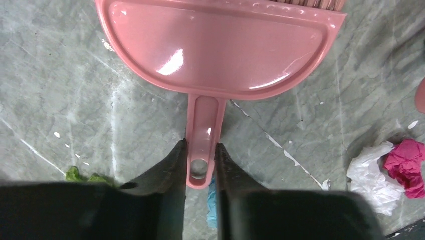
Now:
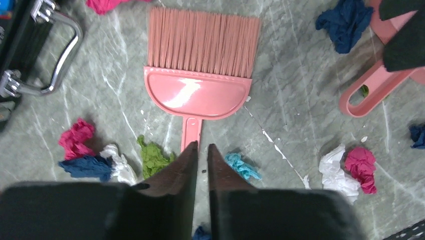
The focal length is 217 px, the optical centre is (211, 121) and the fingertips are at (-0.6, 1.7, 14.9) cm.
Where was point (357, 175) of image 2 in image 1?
[396, 174]
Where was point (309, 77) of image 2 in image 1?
[344, 40]
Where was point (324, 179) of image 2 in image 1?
[354, 187]
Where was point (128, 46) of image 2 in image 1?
out of view
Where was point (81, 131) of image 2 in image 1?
out of view
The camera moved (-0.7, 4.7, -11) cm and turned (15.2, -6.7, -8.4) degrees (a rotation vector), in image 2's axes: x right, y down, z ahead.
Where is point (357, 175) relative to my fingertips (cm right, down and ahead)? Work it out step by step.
Same point in image 1: (396, 174)
Lens distortion: small
Without the rotation = (396, 174) rotated by (-15.2, 6.7, 8.4) degrees = (459, 291)
Parallax in y = 291 − 175 = 116 px
Pixels from centre = 291 − 121 = 170 px
Depth = (focal length × move down − pixels from centre × move ahead) ÷ parallax = (217 × 4.7 − 170 × (-11)) ÷ 116 = (1019.9 − (-1870)) ÷ 116 = 2889.9 ÷ 116 = 24.9 cm
Right of the camera ≈ 16.9 cm
Down from the camera ≈ 6.3 cm
Offset = (right, down, depth) − fingertips = (16.9, 6.3, 24.9) − (-0.6, 1.7, 14.9) = (17.5, 4.6, 10.0) cm
Between the fingers? no
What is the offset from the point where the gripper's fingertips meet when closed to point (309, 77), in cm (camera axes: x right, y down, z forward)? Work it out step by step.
Same point in image 1: (344, 40)
Lens distortion: small
Without the rotation = (344, 40) rotated by (-15.2, 6.7, 8.4) degrees = (380, 119)
Parallax in x = 380 − 309 = 71 px
Pixels from centre = 380 − 211 = 169 px
Depth = (focal length × move right − pixels from centre × move ahead) ÷ parallax = (217 × (-0.7) − 169 × (-11)) ÷ 71 = (-151.9 − (-1859)) ÷ 71 = 1707.1 ÷ 71 = 24.0 cm
Right of the camera = (x − centre x) × depth ÷ focal length = (309 − 211) × 24.0 ÷ 217 = 10.8 cm
Down from the camera = (y − centre y) × depth ÷ focal length = (77 − 121) × 24.0 ÷ 217 = -4.9 cm
Offset = (right, down, depth) − fingertips = (10.8, -4.9, 24.0) − (-0.6, 1.7, 14.9) = (11.4, -6.6, 9.1) cm
Between the fingers? no
